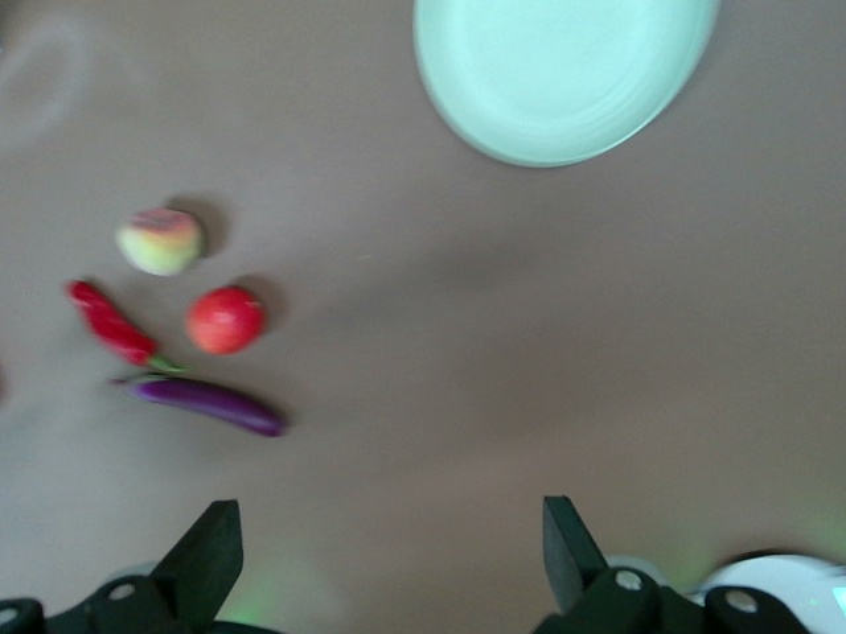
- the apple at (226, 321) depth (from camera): 55.8 centimeters.
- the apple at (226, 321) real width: 8.7 centimeters.
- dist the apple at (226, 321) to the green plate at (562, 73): 41.5 centimeters.
